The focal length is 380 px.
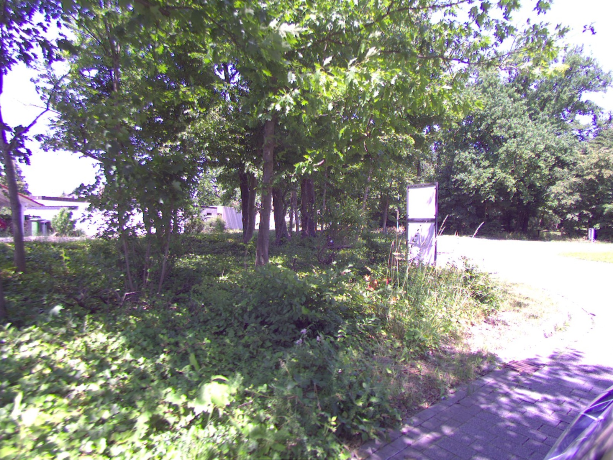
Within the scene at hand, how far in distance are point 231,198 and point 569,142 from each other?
30.6 meters

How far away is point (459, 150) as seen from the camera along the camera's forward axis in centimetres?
3855

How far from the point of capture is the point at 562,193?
3332 centimetres

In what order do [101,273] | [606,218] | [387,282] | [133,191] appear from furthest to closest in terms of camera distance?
[606,218], [387,282], [101,273], [133,191]

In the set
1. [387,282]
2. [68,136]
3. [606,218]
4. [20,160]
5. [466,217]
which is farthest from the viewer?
[466,217]

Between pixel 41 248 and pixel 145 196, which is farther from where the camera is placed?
pixel 41 248

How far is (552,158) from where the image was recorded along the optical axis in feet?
111

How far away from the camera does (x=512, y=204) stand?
45.8 m

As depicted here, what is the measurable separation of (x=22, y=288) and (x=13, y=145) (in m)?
3.88

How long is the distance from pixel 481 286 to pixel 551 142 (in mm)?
33845

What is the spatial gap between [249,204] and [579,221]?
29.1 meters

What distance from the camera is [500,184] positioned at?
35.5m

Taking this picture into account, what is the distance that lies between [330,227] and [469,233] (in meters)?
35.7

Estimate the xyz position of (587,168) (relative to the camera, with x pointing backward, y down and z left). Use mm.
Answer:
(-32615, -4896, -23150)

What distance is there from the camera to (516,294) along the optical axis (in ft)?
24.8

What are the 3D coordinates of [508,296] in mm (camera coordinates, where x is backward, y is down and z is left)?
(-7433, 1203, -3816)

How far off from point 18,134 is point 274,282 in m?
6.04

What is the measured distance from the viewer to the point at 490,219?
140ft

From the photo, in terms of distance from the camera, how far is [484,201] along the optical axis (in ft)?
131

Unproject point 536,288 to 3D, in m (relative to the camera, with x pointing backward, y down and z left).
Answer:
(-8.33, 1.19, -4.86)

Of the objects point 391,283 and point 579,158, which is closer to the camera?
point 391,283

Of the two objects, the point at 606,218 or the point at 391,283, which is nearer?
the point at 391,283

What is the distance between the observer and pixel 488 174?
117 ft
